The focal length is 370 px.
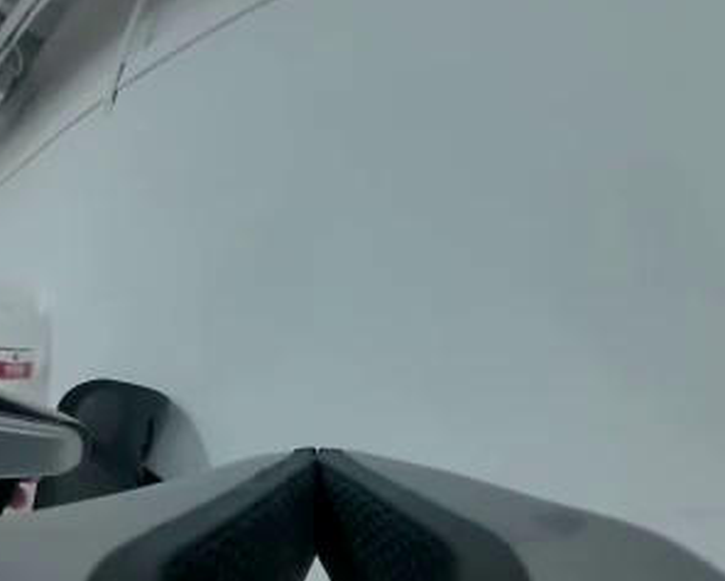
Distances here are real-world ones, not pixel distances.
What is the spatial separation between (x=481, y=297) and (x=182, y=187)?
0.711 meters

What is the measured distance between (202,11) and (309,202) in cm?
90.3

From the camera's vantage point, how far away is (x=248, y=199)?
2.298 feet

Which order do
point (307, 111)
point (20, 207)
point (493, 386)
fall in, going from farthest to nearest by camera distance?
point (20, 207) > point (307, 111) > point (493, 386)

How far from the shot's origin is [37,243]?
117.4cm

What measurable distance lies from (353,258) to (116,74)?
1.322 metres

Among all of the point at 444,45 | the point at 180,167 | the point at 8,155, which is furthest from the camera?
the point at 8,155

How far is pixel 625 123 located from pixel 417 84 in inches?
13.19

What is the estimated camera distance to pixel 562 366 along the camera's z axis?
43.6cm

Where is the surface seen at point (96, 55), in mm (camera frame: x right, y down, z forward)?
(-1233, -1123, 1296)

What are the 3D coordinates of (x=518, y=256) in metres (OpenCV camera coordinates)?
(0.209, -0.045, 0.482)

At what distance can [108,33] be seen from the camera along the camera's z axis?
50.83 inches

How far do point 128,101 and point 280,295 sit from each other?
1.007 metres

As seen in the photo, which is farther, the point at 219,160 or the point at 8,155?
the point at 8,155

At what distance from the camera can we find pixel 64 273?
1008mm

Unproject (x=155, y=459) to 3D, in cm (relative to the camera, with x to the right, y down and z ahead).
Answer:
(-43.7, 37.2, 68.5)

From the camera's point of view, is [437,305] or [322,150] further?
[322,150]

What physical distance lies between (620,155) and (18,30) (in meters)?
2.738

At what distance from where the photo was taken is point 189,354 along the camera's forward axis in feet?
2.273

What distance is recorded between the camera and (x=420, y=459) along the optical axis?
0.483 m

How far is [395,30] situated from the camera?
2.068 ft

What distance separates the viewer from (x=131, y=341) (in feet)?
2.560

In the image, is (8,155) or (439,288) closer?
(439,288)
